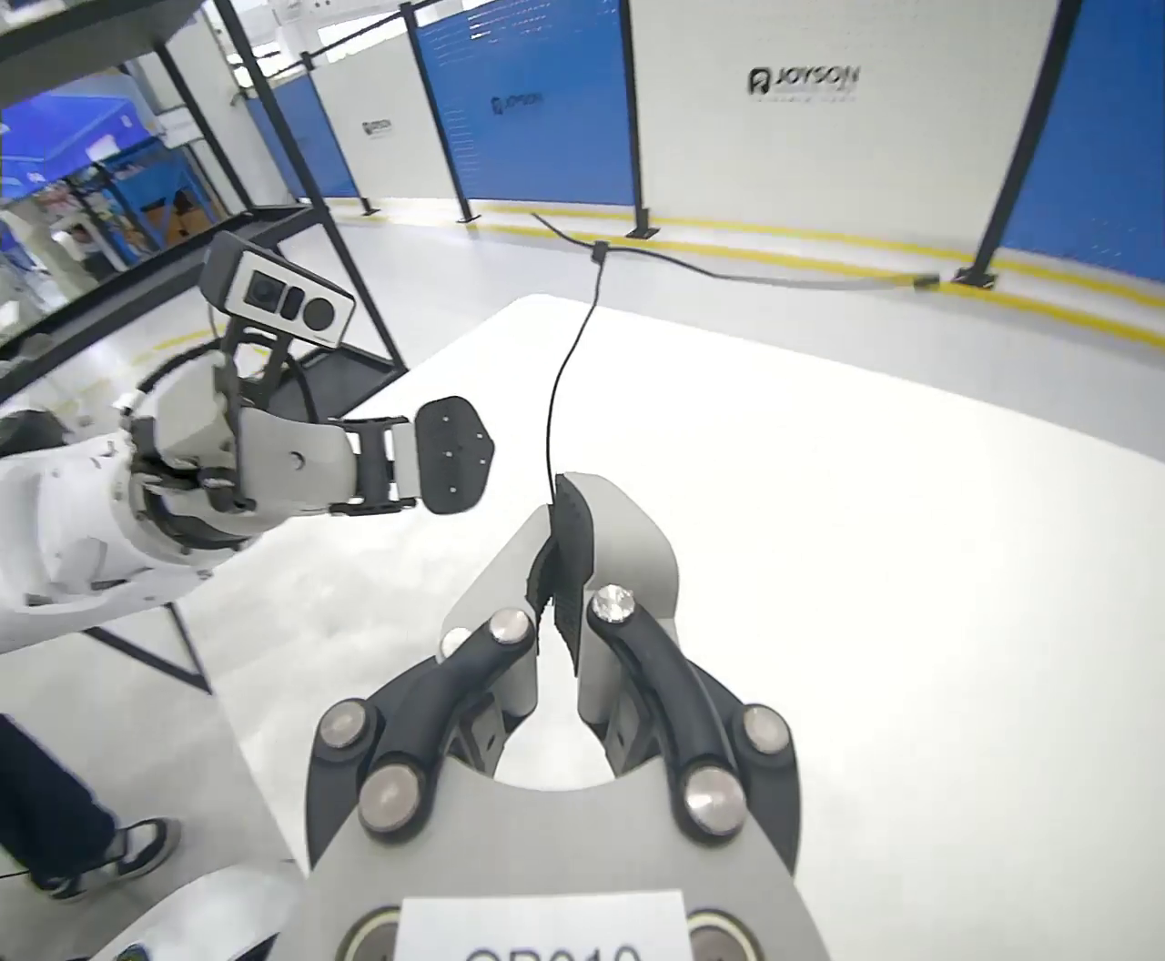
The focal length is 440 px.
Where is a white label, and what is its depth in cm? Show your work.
Location: (637, 925)
Edge pixels: (400, 925), (686, 925)
Size in pixels = 686 - 400 = 286 px
True size ≈ 3.1 cm
Distance = focal length · true size / size in pixels = 440 · 3.1 / 286 = 4.8 cm
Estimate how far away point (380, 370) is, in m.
0.938
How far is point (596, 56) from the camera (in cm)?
179.4
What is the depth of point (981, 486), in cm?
32.5
